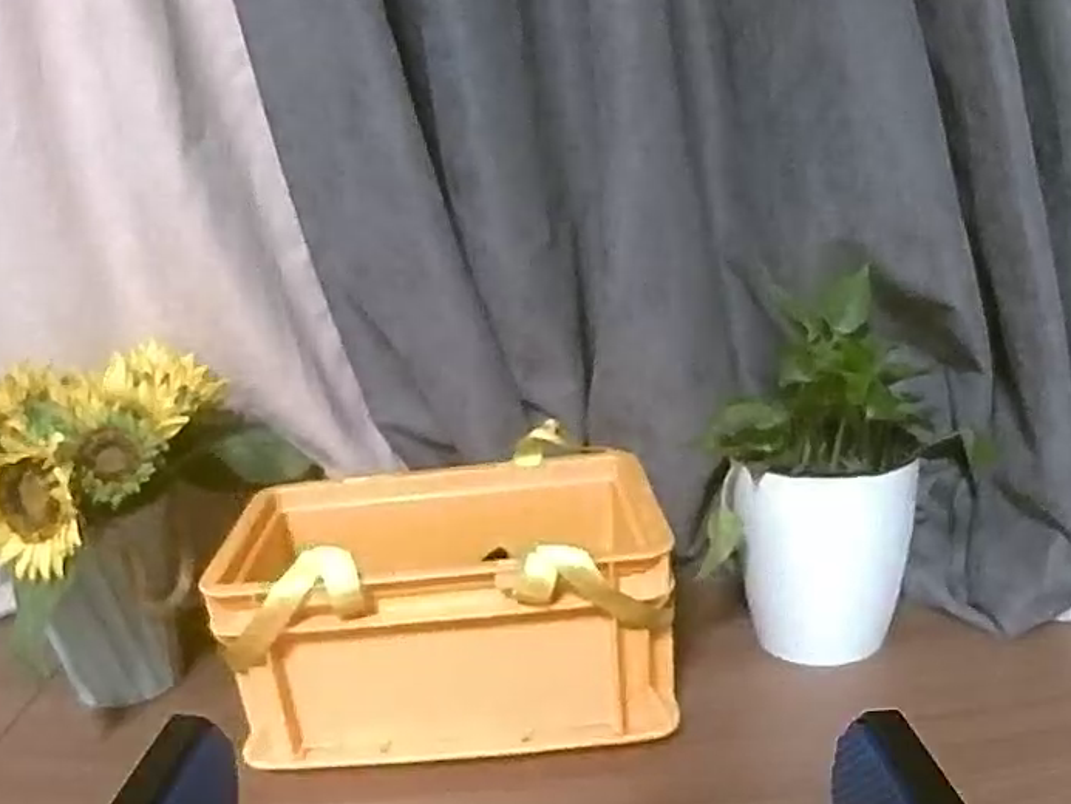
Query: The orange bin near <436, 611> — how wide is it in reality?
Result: approximately 27.8 cm
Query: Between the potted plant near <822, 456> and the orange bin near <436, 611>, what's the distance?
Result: approximately 28.8 cm
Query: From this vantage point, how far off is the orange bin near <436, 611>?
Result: approximately 56.1 cm
